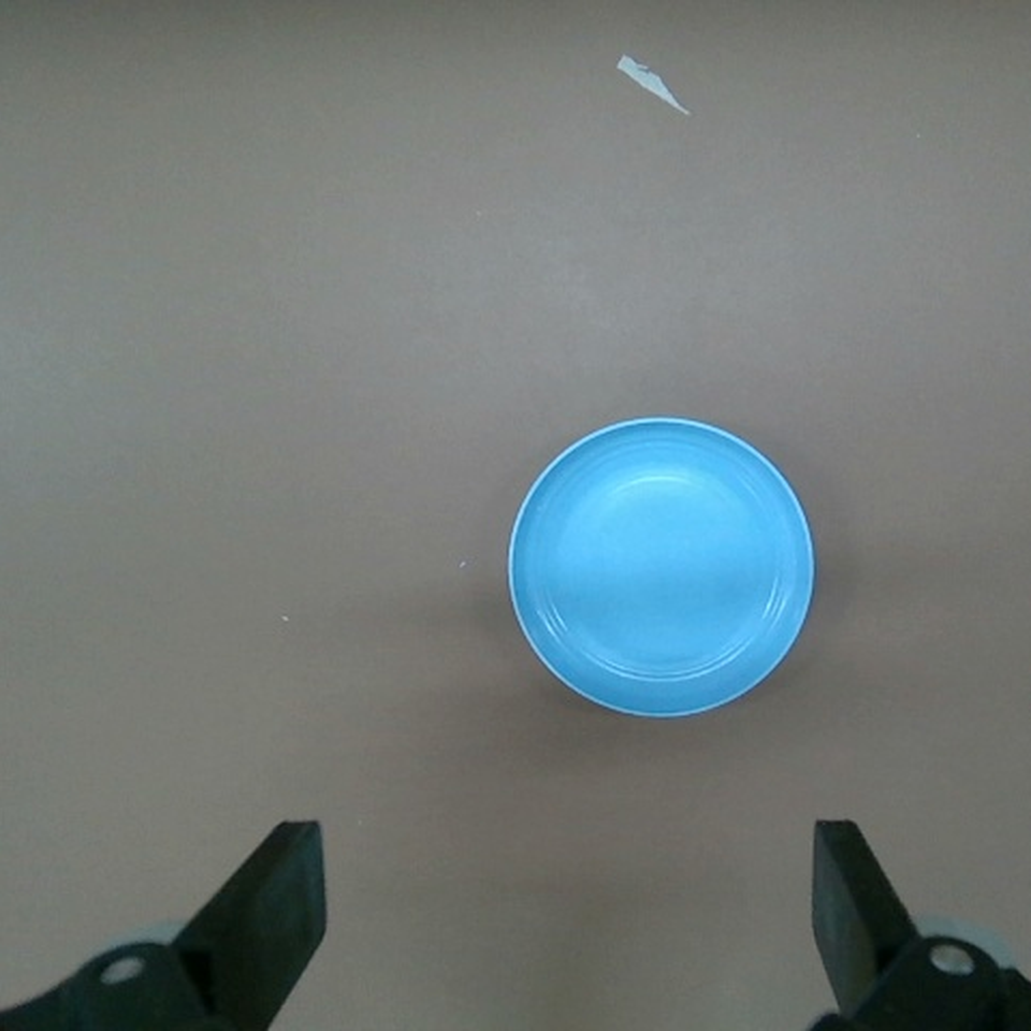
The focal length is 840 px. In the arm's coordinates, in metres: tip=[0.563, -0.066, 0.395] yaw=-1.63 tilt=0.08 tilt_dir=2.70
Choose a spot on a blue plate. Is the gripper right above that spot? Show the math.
Blue plate: at (662, 542)
Where the gripper would land: (625, 522)
Error right in the picture ≈ 0.025 m
Error up in the picture ≈ -0.015 m
Picture right, in the arm's axes = (cos(yaw), sin(yaw)) = (cos(-1.63), sin(-1.63)) = (-0.059, -0.998)
Picture up, in the arm's axes = (-sin(yaw), cos(yaw)) = (0.998, -0.059)
Move = error right × picture right + error up × picture up = 0.025 × (-0.059, -0.998) + (-0.015) × (0.998, -0.059) = (-0.016, -0.024) m
New position = tip + move = (0.563, -0.066) + (-0.016, -0.024) = (0.547, -0.090) m
Length of the move = √((-0.016)² + (-0.024)²) = 0.029 m
Lined up (within 0.02 m)? 0.029 ≥ 0.02, so no
